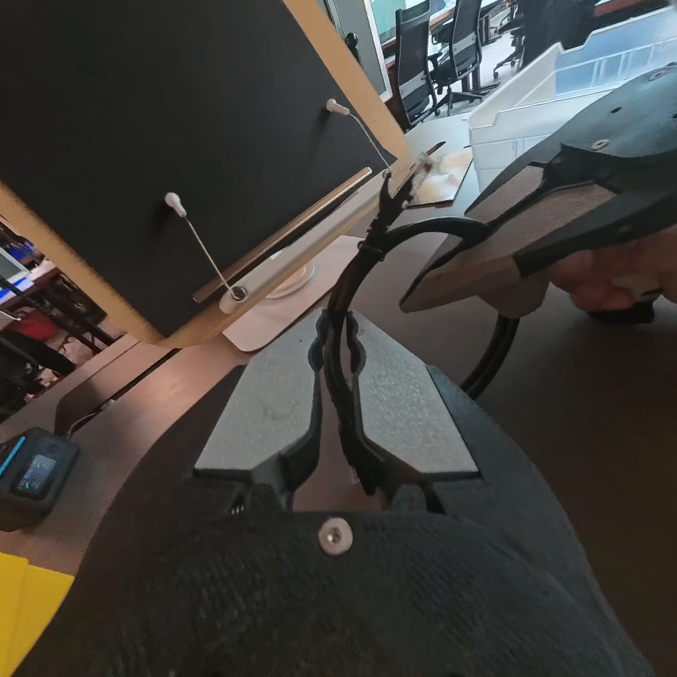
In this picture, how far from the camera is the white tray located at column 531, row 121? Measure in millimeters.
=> Approx. 245 millimeters
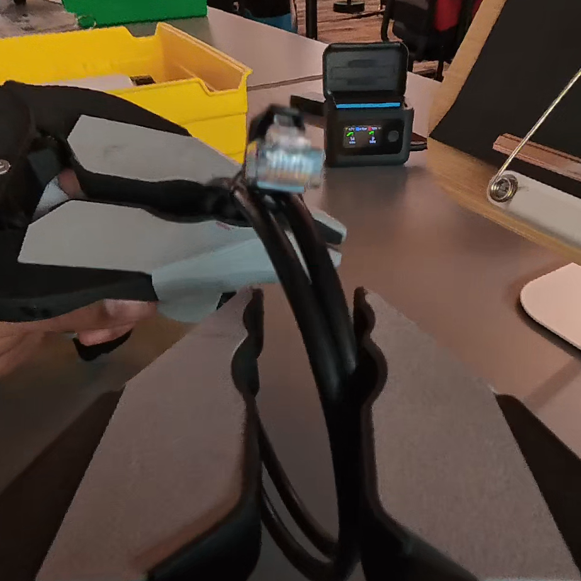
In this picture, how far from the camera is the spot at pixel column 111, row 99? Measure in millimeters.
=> Approx. 197 millimeters
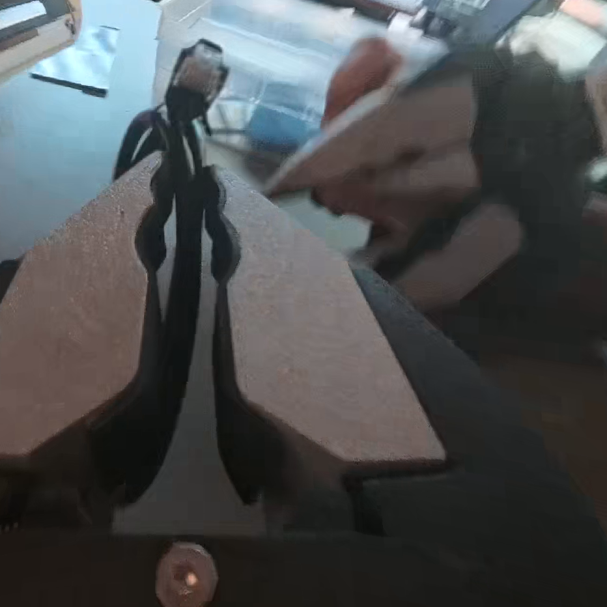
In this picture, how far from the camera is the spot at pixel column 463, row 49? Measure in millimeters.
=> Approx. 206 millimeters
